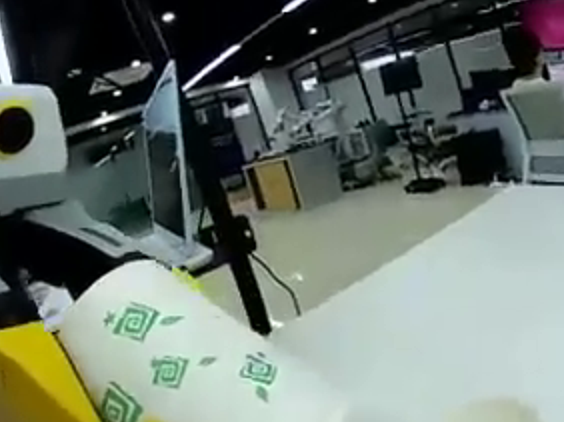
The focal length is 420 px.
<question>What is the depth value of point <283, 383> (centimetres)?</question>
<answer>10.4 cm.</answer>
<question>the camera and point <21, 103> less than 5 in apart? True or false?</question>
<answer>False.</answer>
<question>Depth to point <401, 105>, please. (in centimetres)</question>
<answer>473.0 cm.</answer>
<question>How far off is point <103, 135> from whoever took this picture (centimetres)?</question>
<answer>529.1 cm.</answer>
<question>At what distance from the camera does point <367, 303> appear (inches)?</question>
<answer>24.4 in.</answer>
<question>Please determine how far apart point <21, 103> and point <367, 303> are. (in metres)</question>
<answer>0.553 m.</answer>
